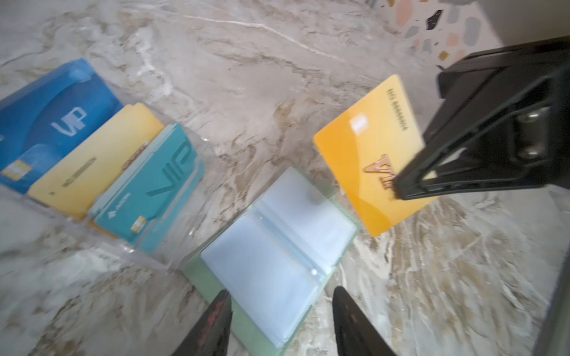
### In the wrist view, how should the gripper be shifted to sit in line with the teal VIP card at <151, 193> (mm)?
98mm left and 14mm up

### What planar move lines the claw up with the gold VIP card at <371, 141>, no forward motion (mm)?
55mm right and 57mm up

### Determine the axial distance between the fingertips and the gold VIP card at <371, 141>. (Unit: mm)
about 55mm

### how much further does the gripper need to advance to be level with the teal VIP card at <151, 193>
(Unit: mm)
about 77mm

